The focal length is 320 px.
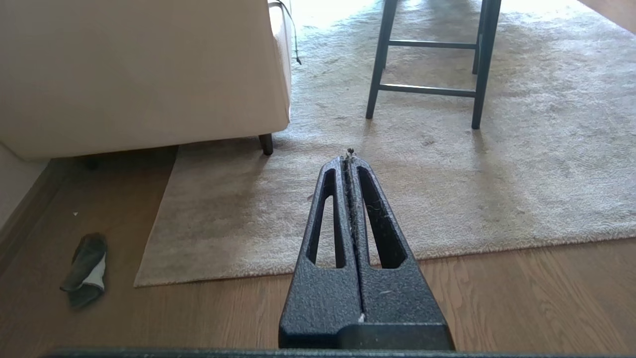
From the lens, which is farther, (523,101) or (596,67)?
(596,67)

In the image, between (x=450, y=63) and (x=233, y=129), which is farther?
(x=450, y=63)

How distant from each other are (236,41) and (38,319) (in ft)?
2.793

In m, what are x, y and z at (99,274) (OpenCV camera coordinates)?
(-0.582, 0.243, 0.848)

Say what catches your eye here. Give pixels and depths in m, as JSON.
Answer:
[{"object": "rug", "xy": [446, 199], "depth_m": 0.921}, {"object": "cloth", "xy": [86, 268], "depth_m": 0.846}]

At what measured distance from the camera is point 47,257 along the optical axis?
925 millimetres

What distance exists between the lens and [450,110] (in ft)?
3.886

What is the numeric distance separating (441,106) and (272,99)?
0.683m

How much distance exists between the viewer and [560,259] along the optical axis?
777 millimetres

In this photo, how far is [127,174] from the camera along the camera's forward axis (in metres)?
1.122

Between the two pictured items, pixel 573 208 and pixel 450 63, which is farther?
pixel 450 63

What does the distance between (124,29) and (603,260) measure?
1256 mm

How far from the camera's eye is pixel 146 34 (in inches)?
28.69

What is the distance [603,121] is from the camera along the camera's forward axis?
3.517 ft

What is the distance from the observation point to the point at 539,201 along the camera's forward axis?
885 mm

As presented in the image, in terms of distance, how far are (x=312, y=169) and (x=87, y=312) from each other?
714 mm

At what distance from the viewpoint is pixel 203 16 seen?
708 millimetres

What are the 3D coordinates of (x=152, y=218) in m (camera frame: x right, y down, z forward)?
(-0.510, 0.107, 0.980)
